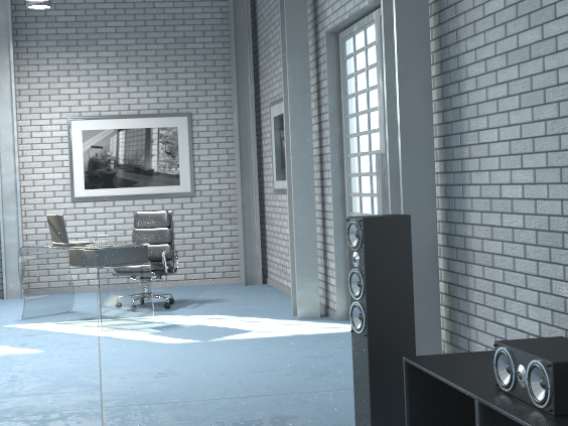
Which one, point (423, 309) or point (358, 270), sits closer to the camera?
point (358, 270)

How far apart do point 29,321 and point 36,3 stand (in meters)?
3.22

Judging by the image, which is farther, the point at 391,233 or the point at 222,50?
the point at 222,50

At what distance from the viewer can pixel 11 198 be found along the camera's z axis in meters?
10.2

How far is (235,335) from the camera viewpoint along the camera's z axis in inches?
283

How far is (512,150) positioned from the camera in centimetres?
448

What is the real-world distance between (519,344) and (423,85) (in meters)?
2.47

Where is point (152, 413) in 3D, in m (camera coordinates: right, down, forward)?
(-0.71, 1.08, 4.79)

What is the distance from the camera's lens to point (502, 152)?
4.59m

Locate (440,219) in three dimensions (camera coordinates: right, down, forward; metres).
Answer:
(0.93, 0.04, 5.42)

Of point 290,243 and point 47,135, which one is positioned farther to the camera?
point 47,135

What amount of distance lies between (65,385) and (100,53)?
19.3 ft

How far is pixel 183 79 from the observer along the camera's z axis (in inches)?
424

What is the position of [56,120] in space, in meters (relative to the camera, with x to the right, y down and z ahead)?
(-2.71, -1.11, 10.46)

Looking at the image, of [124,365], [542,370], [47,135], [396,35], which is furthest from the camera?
[47,135]

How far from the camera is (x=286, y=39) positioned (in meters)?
7.84

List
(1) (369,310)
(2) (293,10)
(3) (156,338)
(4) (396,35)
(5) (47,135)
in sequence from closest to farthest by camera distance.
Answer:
(1) (369,310) < (4) (396,35) < (3) (156,338) < (2) (293,10) < (5) (47,135)

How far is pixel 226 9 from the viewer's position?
35.6 ft

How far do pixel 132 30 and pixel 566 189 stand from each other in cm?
757

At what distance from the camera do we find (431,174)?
5.19 metres

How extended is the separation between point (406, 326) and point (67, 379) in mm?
2591

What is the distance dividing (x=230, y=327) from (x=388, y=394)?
11.9ft

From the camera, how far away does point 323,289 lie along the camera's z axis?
8.20 meters
